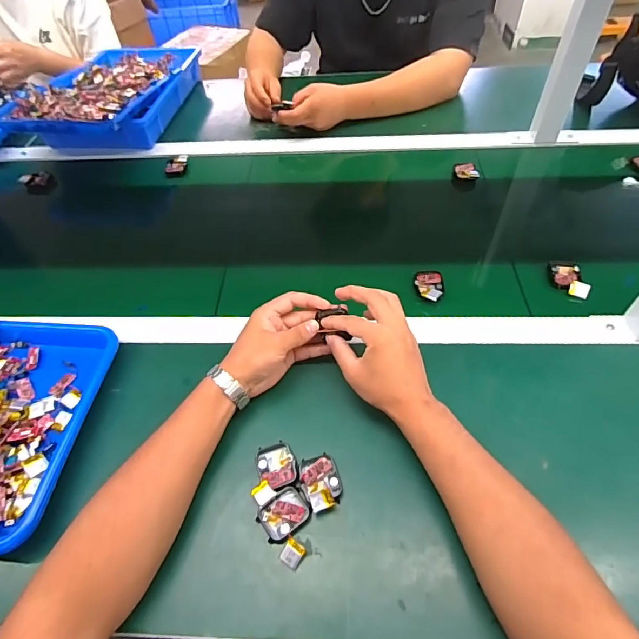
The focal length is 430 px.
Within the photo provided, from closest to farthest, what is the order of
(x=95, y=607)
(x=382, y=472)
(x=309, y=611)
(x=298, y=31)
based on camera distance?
(x=95, y=607) → (x=309, y=611) → (x=382, y=472) → (x=298, y=31)

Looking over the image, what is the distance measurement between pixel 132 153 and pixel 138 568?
73.5 cm

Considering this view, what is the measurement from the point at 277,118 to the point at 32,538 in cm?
73.9

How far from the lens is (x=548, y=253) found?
1.10 metres

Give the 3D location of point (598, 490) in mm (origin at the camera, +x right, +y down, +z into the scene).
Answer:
(263, 160, 401)

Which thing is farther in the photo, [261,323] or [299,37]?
[299,37]

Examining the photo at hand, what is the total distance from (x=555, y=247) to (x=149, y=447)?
106.8cm

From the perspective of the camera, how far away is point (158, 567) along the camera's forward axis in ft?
1.22

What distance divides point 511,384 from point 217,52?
89.28 inches

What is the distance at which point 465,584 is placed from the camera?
36.8 cm

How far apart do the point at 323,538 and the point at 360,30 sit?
3.198 feet

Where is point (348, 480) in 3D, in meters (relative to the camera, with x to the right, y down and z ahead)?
(0.029, 0.161, 0.426)

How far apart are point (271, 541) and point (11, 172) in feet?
3.07

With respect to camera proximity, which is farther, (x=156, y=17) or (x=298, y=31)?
(x=156, y=17)

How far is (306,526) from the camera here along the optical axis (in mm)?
405

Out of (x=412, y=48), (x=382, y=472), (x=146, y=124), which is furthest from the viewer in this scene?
(x=412, y=48)

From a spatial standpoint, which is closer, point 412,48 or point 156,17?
point 412,48

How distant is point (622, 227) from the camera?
0.95 meters

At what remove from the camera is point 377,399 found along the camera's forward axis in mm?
415

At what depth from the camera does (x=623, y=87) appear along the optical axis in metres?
0.81

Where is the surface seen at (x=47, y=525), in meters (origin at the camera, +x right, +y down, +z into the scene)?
(-0.260, 0.198, 0.409)

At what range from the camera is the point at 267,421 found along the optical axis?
46.0 centimetres

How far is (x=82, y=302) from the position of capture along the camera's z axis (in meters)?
1.06
